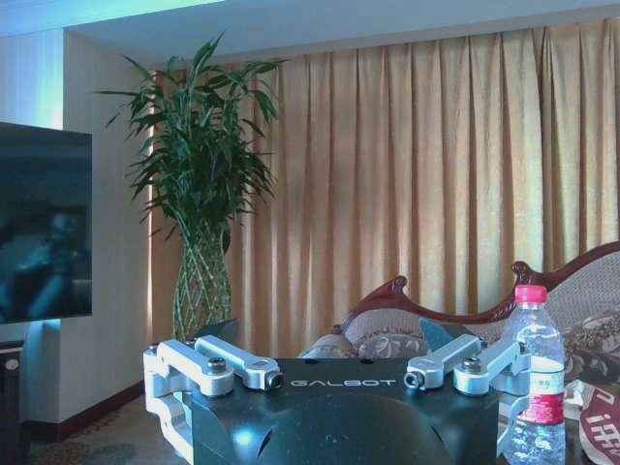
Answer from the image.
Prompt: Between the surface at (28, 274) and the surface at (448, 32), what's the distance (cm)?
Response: 264 cm

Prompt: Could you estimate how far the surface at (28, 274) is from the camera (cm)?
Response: 179 cm

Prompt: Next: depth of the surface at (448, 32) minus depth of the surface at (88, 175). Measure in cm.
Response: 32 cm

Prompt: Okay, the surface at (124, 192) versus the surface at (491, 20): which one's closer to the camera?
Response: The surface at (491, 20)

